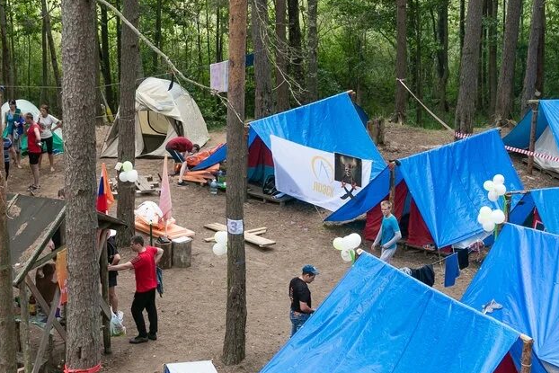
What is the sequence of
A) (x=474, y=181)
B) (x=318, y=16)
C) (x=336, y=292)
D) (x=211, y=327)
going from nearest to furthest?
(x=336, y=292)
(x=211, y=327)
(x=474, y=181)
(x=318, y=16)

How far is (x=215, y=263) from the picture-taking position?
45.8 feet

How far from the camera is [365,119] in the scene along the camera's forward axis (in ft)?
60.5

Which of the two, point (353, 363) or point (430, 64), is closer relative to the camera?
point (353, 363)

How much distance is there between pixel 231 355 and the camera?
10.3m

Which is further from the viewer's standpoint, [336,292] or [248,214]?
[248,214]

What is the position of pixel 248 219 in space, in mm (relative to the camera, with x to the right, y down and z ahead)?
(-578, 623, 16062)

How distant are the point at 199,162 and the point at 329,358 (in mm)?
9568

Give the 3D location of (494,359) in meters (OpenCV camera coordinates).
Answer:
(1.92, 1.54, 7.69)

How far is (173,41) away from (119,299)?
75.5 ft

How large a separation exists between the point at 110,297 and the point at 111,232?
6.95ft

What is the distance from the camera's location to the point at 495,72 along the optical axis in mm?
33147

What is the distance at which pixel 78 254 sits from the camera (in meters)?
8.07

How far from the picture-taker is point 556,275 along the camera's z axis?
33.4 feet

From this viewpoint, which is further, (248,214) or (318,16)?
(318,16)

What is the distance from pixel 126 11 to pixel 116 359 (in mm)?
5643

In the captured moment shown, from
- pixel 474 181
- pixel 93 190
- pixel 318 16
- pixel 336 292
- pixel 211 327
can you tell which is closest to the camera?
pixel 93 190

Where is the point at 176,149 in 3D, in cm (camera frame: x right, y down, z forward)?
(-221, -79, 1861)

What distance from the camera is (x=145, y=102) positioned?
19990 millimetres

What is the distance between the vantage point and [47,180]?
17714 millimetres

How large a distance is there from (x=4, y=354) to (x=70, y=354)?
1828 millimetres

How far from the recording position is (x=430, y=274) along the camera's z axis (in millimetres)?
10863

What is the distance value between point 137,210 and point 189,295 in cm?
210
